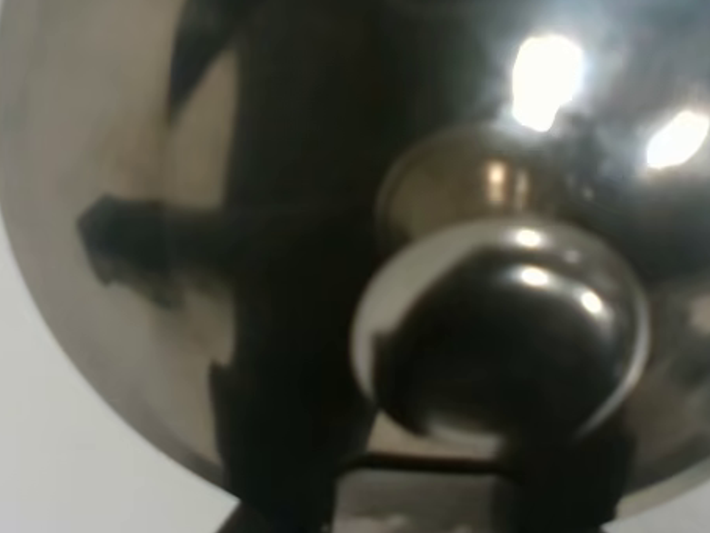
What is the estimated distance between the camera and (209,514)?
287mm

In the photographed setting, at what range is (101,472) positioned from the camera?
0.295m

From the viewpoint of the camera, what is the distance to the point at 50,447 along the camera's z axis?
11.75 inches

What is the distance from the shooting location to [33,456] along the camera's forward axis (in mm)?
302
